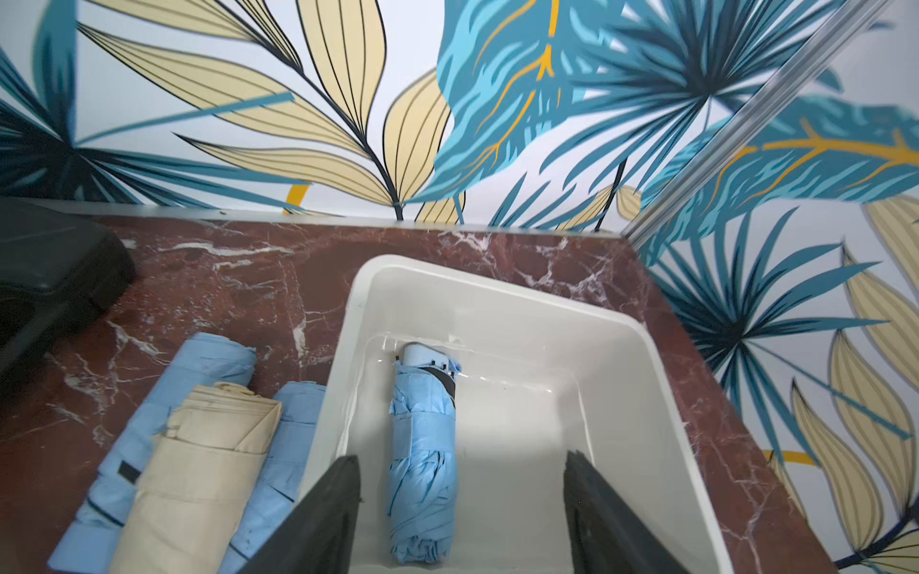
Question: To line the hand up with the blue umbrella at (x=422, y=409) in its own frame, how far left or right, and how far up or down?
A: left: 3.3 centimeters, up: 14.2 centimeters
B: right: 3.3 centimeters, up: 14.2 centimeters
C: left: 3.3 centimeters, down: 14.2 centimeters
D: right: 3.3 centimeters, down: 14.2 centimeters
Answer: C

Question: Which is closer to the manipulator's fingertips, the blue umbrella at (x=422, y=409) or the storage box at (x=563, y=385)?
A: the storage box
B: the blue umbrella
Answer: B

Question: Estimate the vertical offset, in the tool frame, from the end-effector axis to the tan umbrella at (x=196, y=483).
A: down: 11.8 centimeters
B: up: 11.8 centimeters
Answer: A

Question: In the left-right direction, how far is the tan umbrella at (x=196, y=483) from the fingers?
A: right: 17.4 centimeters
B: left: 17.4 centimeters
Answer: B

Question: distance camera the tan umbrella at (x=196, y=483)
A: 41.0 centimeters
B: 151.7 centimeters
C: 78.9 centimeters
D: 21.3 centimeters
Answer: D

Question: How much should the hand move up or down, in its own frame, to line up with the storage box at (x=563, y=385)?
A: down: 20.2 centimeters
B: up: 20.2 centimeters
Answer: A

